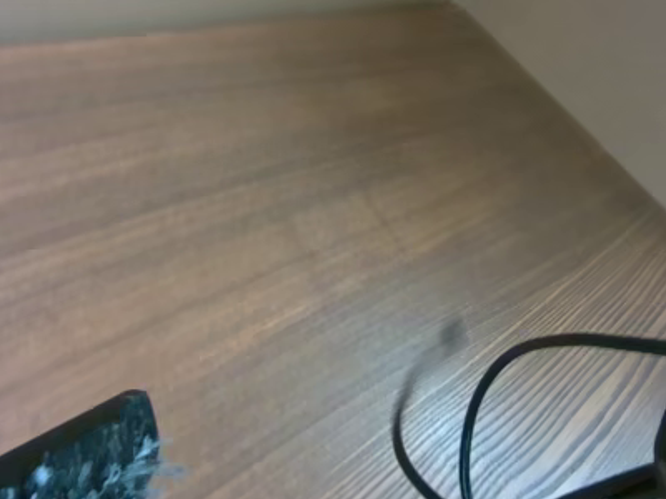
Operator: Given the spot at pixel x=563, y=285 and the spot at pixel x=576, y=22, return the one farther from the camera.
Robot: spot at pixel x=576, y=22
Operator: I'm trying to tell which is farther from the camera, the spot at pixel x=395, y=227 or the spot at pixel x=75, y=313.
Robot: spot at pixel x=395, y=227
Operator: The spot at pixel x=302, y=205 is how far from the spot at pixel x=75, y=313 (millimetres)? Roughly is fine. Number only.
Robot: 224
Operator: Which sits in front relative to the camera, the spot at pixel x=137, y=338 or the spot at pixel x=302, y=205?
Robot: spot at pixel x=137, y=338
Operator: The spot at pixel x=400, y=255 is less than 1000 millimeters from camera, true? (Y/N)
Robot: Y
